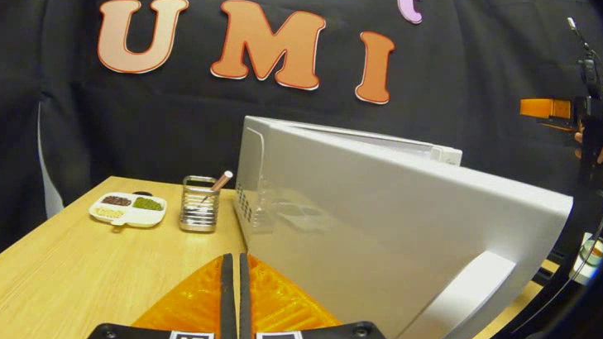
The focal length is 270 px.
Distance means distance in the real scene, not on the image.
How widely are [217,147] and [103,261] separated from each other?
0.584 meters

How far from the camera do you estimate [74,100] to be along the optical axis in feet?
2.159

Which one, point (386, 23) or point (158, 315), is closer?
point (158, 315)

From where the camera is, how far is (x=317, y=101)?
0.854m

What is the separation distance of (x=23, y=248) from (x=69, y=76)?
80.3 cm

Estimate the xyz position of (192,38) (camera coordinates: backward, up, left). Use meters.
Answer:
(-0.672, 0.462, 0.316)

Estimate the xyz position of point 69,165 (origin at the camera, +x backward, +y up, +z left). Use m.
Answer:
(-0.694, -0.007, 0.836)

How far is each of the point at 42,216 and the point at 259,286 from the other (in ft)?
3.363

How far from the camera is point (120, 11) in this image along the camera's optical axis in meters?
0.577

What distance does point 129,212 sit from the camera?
42.2 cm

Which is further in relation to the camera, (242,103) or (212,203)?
(242,103)

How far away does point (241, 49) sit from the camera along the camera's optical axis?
0.722m

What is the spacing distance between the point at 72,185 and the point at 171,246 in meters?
0.726

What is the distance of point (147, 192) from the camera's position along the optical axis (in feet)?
1.964

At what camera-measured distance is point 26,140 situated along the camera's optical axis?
50.4 cm

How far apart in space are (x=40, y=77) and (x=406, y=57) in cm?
141.7

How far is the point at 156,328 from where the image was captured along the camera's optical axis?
71 millimetres

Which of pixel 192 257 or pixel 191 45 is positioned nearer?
pixel 192 257

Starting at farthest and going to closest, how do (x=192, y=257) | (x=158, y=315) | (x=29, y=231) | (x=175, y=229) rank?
(x=29, y=231), (x=175, y=229), (x=192, y=257), (x=158, y=315)

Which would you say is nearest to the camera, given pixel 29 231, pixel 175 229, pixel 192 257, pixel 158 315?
pixel 158 315

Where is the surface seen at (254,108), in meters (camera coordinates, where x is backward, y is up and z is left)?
(-0.796, 0.215, 0.143)

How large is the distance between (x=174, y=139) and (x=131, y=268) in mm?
578

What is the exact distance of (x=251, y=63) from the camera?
0.745 m
